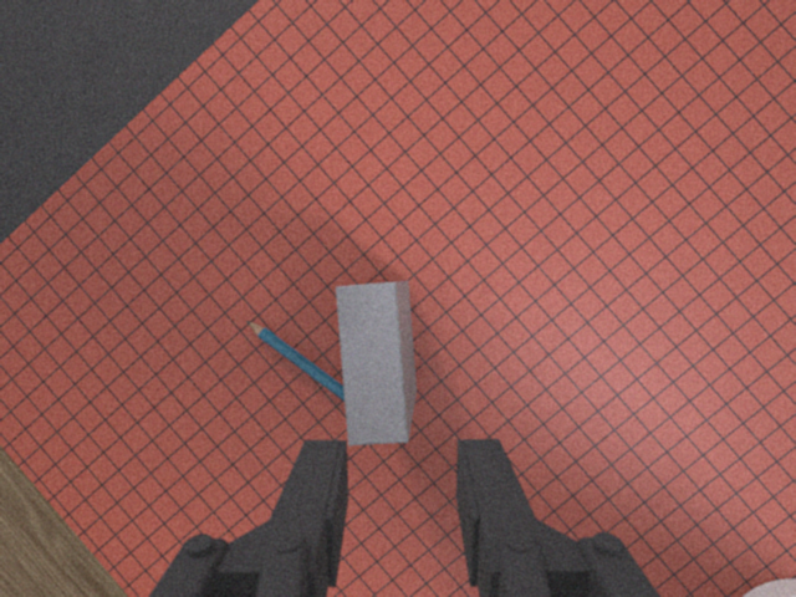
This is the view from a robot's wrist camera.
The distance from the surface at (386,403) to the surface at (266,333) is 5.5 inches.
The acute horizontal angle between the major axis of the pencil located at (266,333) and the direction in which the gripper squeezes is 37 degrees.
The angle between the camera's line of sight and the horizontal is 86 degrees.
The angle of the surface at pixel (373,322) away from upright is 90 degrees.
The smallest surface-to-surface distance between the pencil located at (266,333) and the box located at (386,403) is 0.3 inches.
